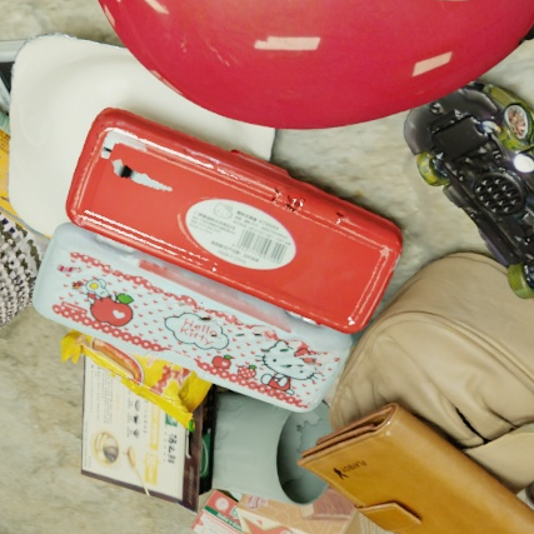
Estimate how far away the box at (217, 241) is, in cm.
70.7
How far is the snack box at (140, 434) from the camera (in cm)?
87.7
